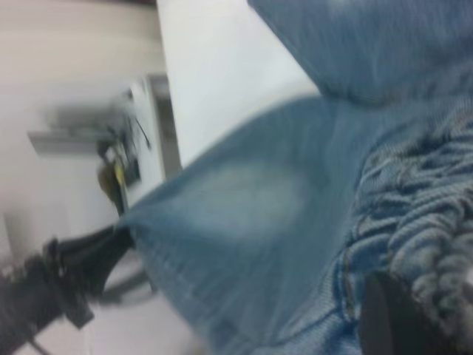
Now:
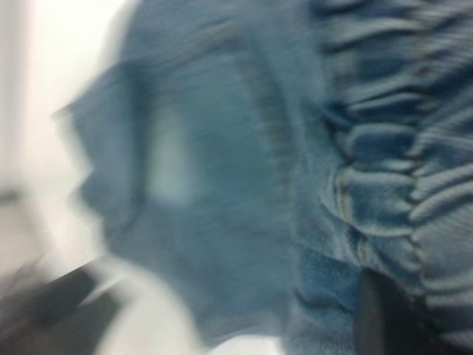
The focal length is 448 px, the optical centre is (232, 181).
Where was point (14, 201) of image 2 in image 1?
[146, 12]
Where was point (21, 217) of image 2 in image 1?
[150, 29]
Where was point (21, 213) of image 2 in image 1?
[150, 26]
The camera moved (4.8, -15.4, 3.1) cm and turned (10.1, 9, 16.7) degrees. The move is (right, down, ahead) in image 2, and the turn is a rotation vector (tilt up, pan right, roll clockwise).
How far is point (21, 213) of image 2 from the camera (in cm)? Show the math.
Same point in image 1: (150, 26)
Lens distortion: small
Corrected for the turn = (150, 26) rotated by (-10.1, -9, -16.7) degrees = (49, 144)
Shift in y = 144 − 213 = -69 px
Pixels from centre = 144 − 181 = -37 px
Depth = (focal length × move down − pixels from centre × move ahead) / shift = (448 × (-15.4) − (-37) × 3.1) / (-69) = (-6899.2 − (-114.7)) / (-69) = -6784.5 / (-69) = 98.3 cm
